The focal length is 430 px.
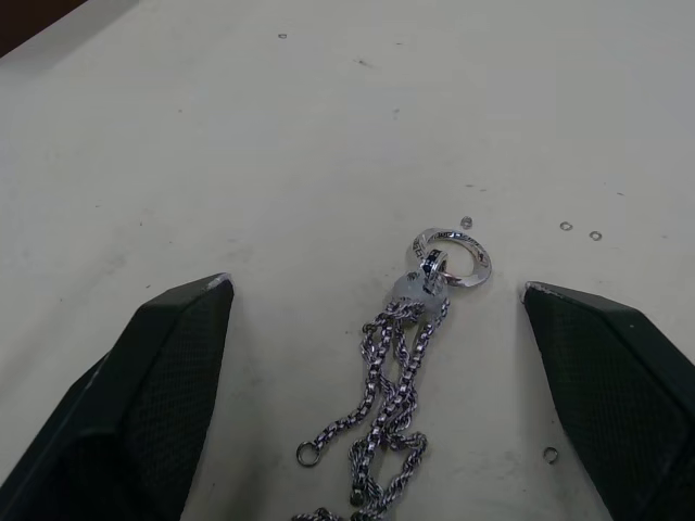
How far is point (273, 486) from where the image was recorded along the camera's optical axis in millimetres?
83

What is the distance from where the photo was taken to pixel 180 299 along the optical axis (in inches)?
3.09

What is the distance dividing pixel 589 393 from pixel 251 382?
6.7 cm

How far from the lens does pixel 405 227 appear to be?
0.116 m

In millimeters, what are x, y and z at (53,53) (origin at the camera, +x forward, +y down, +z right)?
(158, -78, -111)

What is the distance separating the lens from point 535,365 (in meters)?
0.097

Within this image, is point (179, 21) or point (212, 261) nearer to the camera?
point (212, 261)

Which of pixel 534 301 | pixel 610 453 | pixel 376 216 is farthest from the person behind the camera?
pixel 376 216

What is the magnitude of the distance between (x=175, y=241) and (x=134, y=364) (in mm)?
57

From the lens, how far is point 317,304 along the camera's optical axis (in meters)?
0.104

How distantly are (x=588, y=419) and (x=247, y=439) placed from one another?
0.066 meters

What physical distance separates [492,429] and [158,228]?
0.097 metres

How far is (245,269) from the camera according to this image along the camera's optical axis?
0.109 metres

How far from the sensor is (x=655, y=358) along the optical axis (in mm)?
63

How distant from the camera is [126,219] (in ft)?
0.380

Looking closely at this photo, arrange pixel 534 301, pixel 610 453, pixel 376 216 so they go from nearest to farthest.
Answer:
pixel 610 453 < pixel 534 301 < pixel 376 216

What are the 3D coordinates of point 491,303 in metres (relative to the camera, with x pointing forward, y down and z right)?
(0.105, 0.011, 0.036)

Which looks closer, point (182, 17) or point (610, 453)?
point (610, 453)

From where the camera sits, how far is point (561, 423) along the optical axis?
0.284ft

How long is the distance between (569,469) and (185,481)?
0.073 meters

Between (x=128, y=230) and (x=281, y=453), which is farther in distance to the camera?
(x=128, y=230)

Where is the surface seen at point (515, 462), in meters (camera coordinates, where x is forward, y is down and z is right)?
(0.086, 0.041, 0.034)

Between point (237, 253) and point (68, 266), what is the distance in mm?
43
